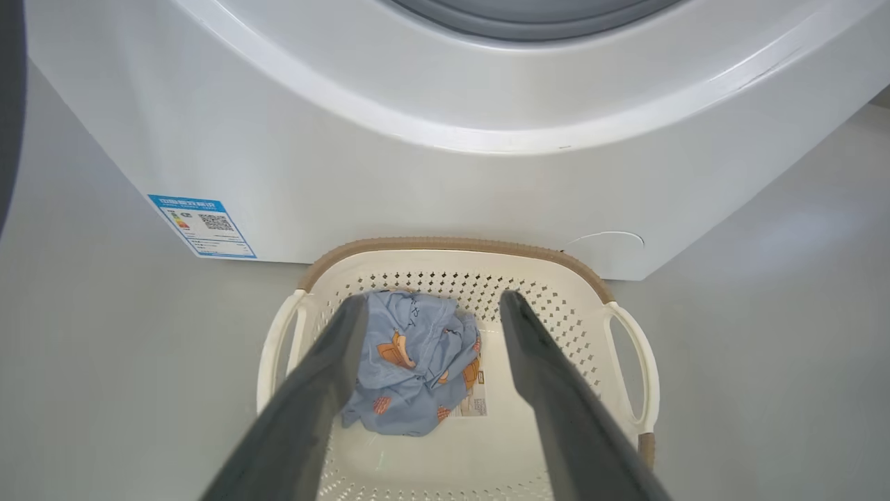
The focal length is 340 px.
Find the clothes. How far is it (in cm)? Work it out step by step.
Location: (410, 375)
Edges: (404, 435), (419, 292)
Size in the image = √((419 - 404)² + (435 - 292)²) = 144 px
True size ≈ 13.5 cm
Depth = focal length × true size / size in the image = 340 × 13.5 / 144 = 31.9 cm
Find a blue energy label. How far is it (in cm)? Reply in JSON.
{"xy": [201, 227], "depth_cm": 32.9}
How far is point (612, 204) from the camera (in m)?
0.317
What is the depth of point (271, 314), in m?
0.380
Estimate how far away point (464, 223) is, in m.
0.339
